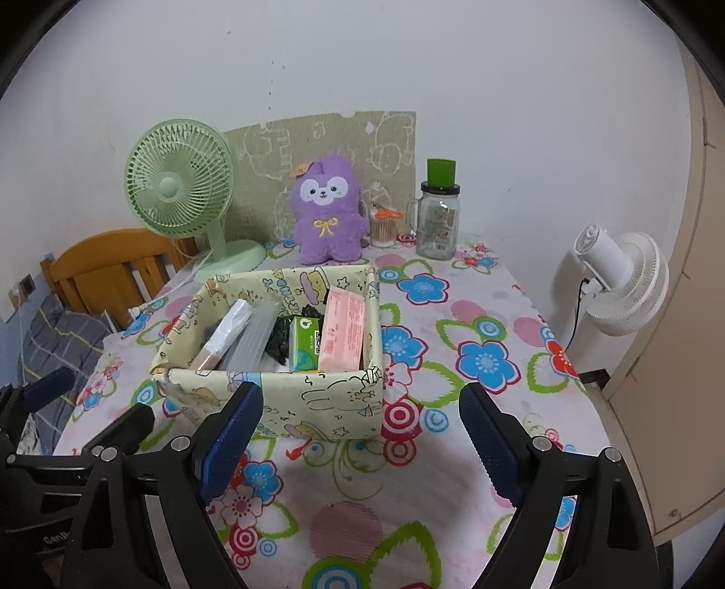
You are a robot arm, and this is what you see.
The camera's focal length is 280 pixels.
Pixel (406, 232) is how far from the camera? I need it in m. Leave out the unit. 0.620
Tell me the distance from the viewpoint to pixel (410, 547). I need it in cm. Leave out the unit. 15.4
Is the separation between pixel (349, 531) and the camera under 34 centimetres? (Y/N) Y
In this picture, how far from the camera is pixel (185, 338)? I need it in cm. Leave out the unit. 23.8
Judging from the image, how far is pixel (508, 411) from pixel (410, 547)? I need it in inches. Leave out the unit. 6.6
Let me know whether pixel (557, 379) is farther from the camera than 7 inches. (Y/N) Y
